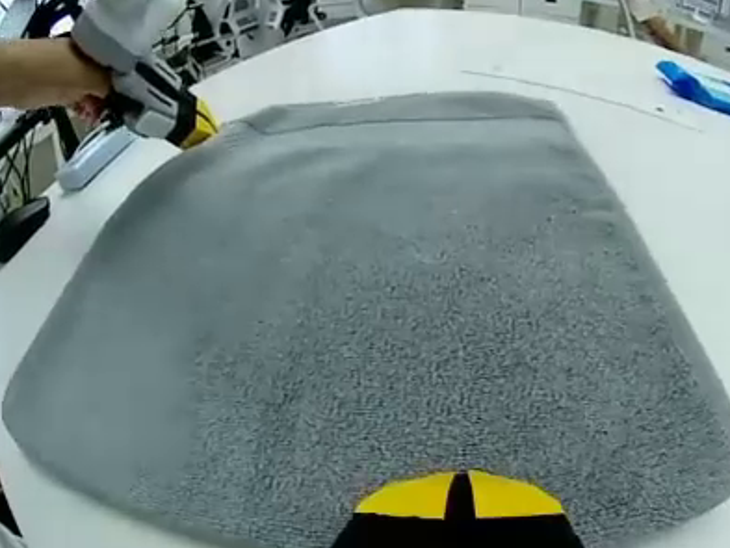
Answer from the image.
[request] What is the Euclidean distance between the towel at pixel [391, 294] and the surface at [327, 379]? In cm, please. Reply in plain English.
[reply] Estimated: 4.5 cm.
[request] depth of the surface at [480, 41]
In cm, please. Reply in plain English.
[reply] The depth is 54.6 cm.
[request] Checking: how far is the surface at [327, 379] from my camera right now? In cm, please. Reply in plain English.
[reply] Around 14.0 cm.
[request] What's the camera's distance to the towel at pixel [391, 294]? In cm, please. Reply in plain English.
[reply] Close to 16.3 cm.
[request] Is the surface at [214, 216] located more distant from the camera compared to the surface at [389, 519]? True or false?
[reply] true
